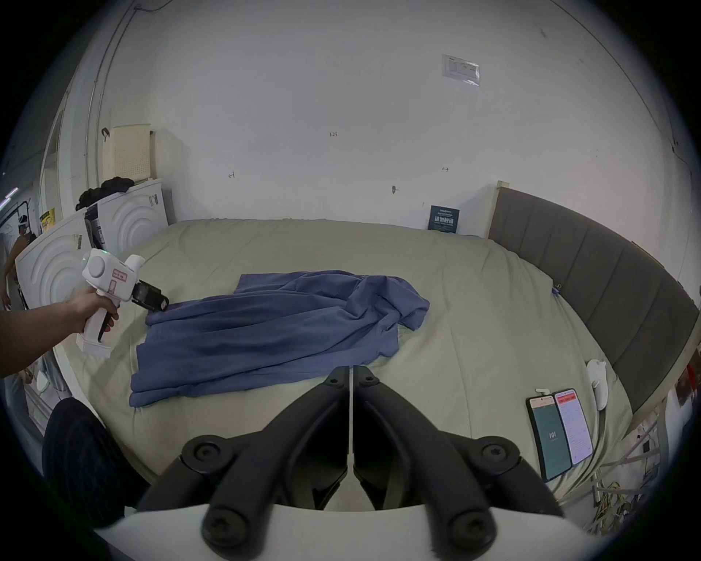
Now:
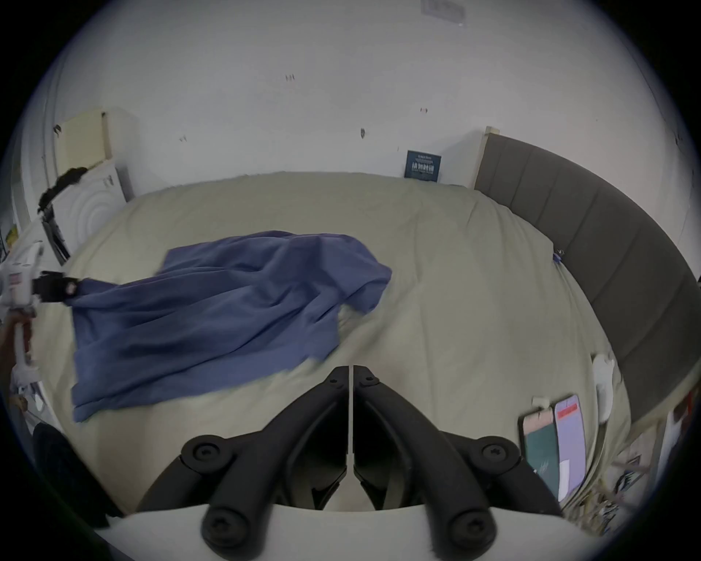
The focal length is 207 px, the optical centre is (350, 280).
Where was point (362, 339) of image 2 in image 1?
[413, 346]
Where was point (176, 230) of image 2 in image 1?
[240, 259]
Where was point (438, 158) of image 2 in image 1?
[457, 211]
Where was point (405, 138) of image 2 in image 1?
[429, 194]
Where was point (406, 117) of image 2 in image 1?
[430, 175]
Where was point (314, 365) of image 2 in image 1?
[382, 362]
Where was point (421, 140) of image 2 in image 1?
[442, 195]
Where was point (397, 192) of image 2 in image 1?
[425, 243]
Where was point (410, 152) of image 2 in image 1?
[433, 207]
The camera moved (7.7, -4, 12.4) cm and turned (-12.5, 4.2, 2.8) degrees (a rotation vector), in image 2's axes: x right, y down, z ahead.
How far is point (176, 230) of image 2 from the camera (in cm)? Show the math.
Match in image 1: (240, 259)
Lens distortion: too large to triangulate
Depth ~ 42.9 cm
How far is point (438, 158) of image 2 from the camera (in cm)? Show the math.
Match in image 1: (457, 211)
Lens distortion: too large to triangulate
Depth ~ 85.7 cm
